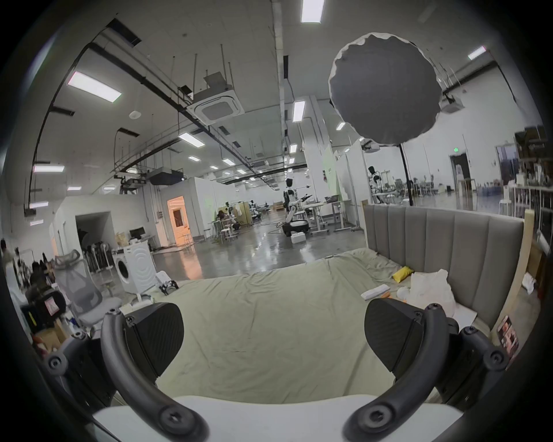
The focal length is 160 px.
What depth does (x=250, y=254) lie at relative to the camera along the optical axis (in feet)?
11.916

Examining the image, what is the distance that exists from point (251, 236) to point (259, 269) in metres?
3.227

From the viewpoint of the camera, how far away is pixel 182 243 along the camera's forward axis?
21.634 ft

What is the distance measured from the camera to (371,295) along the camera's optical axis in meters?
0.616

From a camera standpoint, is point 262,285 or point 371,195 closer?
point 262,285

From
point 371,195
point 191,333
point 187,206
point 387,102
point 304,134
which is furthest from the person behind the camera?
point 187,206

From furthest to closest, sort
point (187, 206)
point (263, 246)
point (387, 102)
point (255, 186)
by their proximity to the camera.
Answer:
point (255, 186), point (187, 206), point (263, 246), point (387, 102)

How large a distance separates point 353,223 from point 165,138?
801.0 centimetres

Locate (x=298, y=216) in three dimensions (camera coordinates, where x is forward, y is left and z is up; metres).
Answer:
(4.888, -0.652, 0.136)

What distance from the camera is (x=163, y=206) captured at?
6.827 m

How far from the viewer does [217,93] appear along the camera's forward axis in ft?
7.931

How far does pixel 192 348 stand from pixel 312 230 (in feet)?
13.362

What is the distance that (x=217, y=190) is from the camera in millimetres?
7309

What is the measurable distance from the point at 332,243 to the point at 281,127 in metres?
6.364

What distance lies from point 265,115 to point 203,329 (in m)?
7.769

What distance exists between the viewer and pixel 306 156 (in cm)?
610.6

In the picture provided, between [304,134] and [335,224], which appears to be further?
[304,134]

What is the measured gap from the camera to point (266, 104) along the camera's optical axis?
5.711 metres

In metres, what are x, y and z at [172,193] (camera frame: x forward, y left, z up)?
(6.763, 4.968, 1.318)

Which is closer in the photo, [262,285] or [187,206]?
[262,285]

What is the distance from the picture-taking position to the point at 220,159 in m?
7.477

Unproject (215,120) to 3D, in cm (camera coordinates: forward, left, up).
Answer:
(328.2, 146.5, 242.7)

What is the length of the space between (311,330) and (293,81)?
6.717 meters
